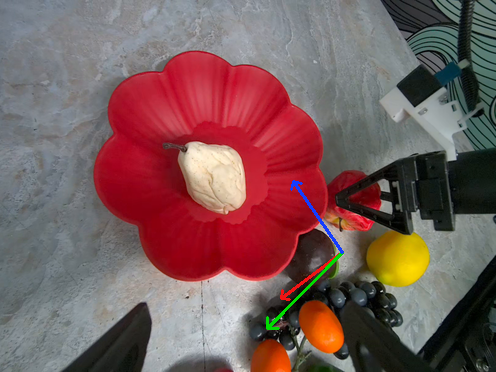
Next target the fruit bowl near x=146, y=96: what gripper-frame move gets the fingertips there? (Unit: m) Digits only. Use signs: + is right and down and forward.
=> (-0.108, -0.072, 0.191)
